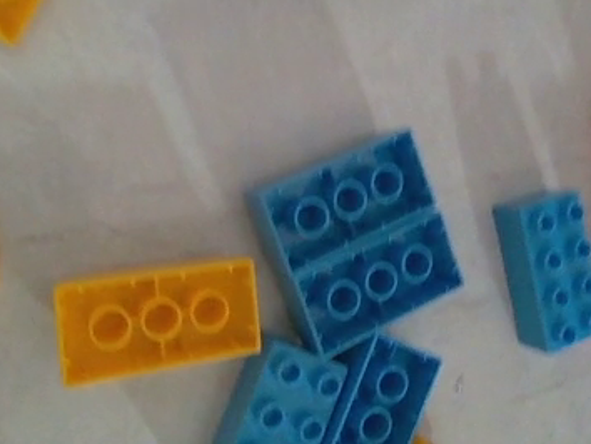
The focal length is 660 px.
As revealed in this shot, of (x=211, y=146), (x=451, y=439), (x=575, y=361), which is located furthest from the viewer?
(x=575, y=361)

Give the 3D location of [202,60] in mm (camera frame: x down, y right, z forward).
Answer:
(-59, -34, 235)

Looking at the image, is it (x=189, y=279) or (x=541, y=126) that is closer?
(x=189, y=279)

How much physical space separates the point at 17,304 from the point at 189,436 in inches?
3.02

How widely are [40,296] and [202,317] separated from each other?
0.179ft

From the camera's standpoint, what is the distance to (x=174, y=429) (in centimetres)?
24.2

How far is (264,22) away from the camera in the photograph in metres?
0.24

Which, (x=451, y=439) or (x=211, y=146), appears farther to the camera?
(x=451, y=439)

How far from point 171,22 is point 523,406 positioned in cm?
22.2

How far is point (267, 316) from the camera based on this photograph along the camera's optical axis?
25.0cm

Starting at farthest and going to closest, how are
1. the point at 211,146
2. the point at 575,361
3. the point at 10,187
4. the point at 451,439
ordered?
the point at 575,361
the point at 451,439
the point at 211,146
the point at 10,187

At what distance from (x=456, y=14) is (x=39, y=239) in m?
0.19

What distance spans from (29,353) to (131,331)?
1.53 inches

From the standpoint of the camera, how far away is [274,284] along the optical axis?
0.25 meters

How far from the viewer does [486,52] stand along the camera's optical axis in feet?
0.91

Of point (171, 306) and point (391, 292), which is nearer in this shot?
point (171, 306)

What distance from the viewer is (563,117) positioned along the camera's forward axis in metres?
0.29

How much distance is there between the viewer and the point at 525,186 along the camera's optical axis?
290 mm

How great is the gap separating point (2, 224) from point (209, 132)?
0.249 feet

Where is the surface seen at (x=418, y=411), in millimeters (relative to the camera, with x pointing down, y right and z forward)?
(70, 46, 250)

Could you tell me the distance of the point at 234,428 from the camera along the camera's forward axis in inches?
9.22

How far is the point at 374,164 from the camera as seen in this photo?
0.24 m

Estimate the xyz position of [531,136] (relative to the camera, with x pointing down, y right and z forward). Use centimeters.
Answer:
(-3.9, 10.6, 28.9)
